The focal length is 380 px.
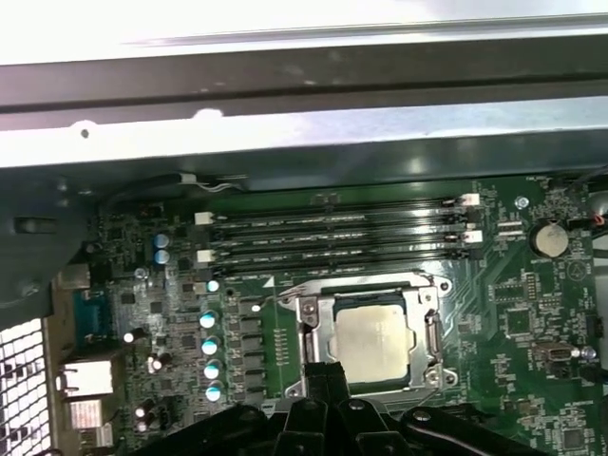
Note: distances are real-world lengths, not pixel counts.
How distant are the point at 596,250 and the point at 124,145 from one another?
0.287 meters

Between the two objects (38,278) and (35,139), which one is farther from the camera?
(38,278)

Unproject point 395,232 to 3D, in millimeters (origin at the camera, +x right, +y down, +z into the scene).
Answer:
(55, 0, 221)

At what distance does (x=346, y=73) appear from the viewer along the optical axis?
0.070 meters

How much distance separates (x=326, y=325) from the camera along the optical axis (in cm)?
21.4

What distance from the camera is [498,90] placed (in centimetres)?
7.3

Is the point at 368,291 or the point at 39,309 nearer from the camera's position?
the point at 39,309

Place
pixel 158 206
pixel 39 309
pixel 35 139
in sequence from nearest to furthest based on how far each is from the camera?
pixel 35 139, pixel 39 309, pixel 158 206

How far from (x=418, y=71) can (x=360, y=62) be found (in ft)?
0.037

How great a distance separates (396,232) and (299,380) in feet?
0.340

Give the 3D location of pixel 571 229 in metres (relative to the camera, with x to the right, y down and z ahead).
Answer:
(0.165, -0.002, 0.228)

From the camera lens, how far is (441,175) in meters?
0.214

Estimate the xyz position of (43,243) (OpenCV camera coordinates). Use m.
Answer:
(-0.099, 0.004, 0.143)

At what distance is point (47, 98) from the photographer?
0.068 meters

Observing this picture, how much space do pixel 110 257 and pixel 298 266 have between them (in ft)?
0.356

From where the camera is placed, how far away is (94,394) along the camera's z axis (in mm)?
189

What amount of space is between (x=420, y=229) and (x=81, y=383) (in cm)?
19.9

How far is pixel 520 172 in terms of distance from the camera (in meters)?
0.220

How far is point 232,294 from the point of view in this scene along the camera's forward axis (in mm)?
218

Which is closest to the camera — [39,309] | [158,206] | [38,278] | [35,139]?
[35,139]

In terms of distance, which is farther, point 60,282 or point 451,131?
point 60,282

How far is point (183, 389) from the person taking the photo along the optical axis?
0.712 feet

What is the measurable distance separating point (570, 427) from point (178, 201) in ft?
0.895
